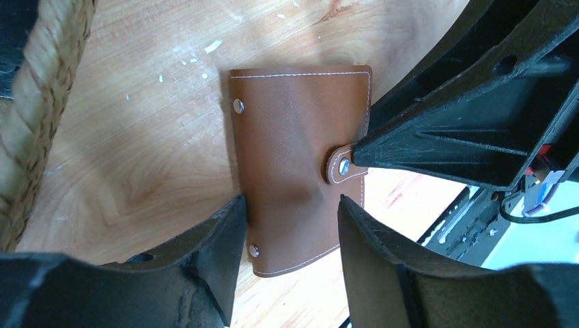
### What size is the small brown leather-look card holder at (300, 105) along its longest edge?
roughly 10.3 centimeters

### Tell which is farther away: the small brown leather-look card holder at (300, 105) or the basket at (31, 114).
the small brown leather-look card holder

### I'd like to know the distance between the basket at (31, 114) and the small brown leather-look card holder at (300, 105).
roughly 9.9 centimeters

